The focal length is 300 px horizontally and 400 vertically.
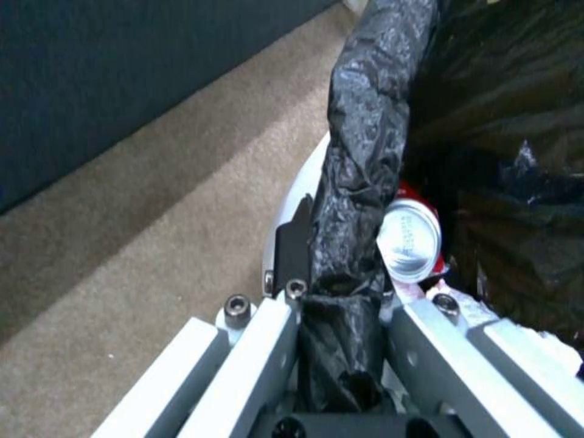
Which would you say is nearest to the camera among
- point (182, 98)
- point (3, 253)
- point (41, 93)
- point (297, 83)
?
point (41, 93)

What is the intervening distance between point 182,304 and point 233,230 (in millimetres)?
115

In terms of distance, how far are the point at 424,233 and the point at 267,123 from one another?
40.6cm

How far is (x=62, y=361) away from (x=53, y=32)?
284 millimetres

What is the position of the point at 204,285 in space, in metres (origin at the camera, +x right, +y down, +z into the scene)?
(-0.130, 0.073, 0.437)

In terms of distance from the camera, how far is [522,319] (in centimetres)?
22.4

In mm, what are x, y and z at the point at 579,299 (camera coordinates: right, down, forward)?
(193, 40, 197)

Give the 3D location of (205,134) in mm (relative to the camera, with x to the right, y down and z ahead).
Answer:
(-154, -113, 524)

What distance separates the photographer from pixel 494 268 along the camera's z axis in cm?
23.5

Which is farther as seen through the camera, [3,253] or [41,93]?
[3,253]

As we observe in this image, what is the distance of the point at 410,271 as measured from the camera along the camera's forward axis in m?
0.223

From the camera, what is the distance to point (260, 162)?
0.538 m

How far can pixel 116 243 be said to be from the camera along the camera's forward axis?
419mm

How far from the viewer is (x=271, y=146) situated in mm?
558

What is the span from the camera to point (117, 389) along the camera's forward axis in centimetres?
36.5

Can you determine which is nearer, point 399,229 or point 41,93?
point 399,229

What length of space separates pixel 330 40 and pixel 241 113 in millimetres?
302

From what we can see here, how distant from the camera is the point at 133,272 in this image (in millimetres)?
414

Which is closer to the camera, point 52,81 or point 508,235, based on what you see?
point 508,235

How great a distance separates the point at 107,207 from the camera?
1.417 feet

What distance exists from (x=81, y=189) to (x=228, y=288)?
24.0cm

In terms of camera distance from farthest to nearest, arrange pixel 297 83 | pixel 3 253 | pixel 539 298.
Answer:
pixel 297 83 > pixel 3 253 > pixel 539 298

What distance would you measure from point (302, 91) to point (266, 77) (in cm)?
7.9
